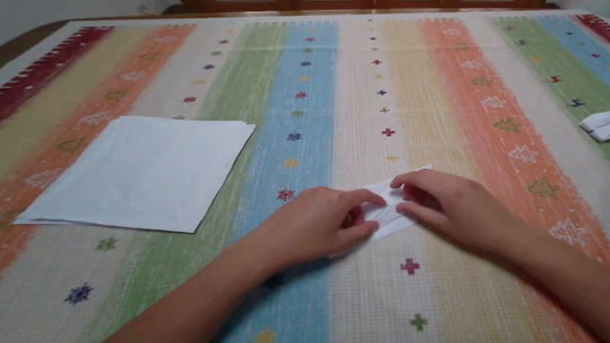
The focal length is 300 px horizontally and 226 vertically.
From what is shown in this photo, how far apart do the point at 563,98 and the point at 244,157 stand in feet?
1.83

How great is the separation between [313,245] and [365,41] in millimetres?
560

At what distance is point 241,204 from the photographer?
17.30 inches

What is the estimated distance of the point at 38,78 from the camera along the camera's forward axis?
27.65 inches

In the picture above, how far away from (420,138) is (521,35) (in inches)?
19.13

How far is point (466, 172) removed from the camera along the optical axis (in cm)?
39.6

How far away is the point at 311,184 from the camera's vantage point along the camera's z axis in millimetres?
438

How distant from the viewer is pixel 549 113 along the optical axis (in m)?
0.42

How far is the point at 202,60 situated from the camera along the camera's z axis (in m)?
0.65

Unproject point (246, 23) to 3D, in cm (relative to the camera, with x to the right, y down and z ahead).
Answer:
(-15.3, -48.5, 71.8)

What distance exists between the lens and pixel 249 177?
46.1cm

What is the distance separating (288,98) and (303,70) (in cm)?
10.3

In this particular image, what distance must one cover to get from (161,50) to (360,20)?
0.47 m

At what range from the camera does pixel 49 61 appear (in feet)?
2.42

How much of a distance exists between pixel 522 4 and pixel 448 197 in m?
2.51

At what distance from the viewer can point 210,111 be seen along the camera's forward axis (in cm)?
55.5

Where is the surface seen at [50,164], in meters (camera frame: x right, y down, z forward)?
(-0.360, -0.025, 0.550)

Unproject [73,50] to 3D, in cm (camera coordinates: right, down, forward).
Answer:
(-51.7, -37.0, 75.8)
